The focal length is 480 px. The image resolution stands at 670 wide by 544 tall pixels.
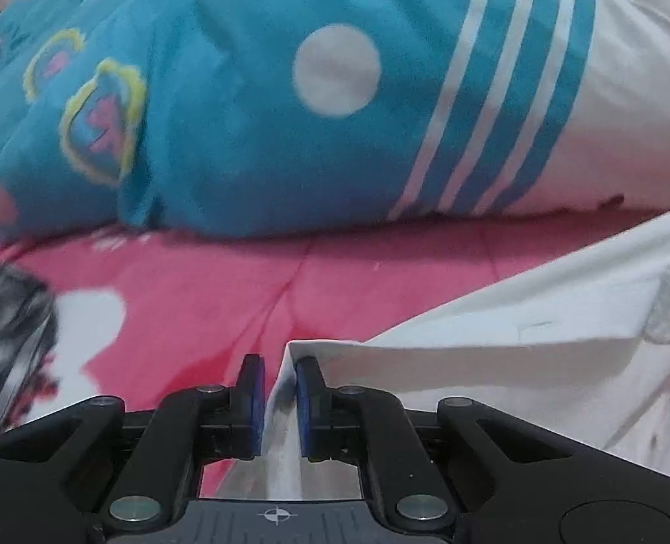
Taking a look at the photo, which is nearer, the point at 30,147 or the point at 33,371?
the point at 33,371

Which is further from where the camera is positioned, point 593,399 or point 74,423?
point 593,399

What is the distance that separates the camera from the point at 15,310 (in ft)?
1.011

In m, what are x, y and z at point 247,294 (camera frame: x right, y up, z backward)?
(-0.059, -0.015, -0.324)

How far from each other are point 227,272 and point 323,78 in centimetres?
15.7

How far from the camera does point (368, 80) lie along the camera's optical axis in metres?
0.268

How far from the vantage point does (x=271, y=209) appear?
0.346m

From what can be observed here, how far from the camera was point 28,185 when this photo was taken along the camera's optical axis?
397 millimetres

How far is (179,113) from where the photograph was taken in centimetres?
34.7

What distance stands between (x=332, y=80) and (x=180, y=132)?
0.139 m

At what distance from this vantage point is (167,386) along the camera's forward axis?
10.33 inches

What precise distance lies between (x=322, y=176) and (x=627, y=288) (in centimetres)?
20.8

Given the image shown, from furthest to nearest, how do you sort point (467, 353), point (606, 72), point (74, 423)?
1. point (606, 72)
2. point (467, 353)
3. point (74, 423)

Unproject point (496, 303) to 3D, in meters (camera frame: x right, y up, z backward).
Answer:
(0.057, -0.011, -0.165)

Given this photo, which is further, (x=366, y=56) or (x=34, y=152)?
(x=34, y=152)

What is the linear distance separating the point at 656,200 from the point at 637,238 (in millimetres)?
149

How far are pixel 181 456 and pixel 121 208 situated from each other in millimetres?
390

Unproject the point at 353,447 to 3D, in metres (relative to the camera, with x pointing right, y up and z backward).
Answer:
(0.005, -0.037, -0.098)

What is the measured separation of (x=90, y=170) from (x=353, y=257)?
0.833ft

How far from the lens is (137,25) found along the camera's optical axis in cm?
37.7

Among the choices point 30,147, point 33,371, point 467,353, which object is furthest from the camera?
point 30,147

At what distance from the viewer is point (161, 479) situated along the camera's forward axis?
6.6cm

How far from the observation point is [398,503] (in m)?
0.064
